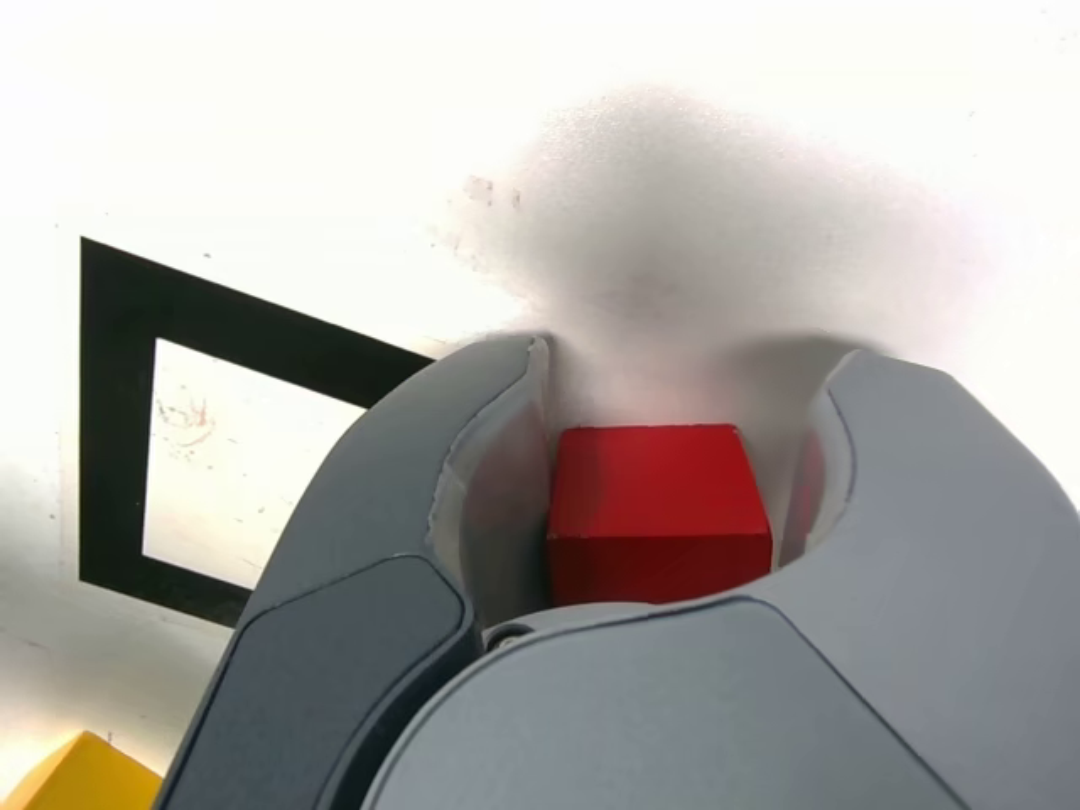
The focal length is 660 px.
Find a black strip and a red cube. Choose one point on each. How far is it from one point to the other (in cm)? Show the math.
Black strip: pixel (140, 302), depth: about 14.8 cm
Red cube: pixel (658, 513), depth: about 12.1 cm
Difference across the image: about 12.0 cm
Depth difference = 14.8 - 12.1 = 2.7 cm
Straight-line distance = sqrt(difference across the image^2 + depth difference^2) = sqrt(12.0^2 + 2.7^2) = 12.3 cm
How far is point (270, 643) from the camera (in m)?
0.068
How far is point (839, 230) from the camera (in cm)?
12.8
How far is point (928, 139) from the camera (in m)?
0.119
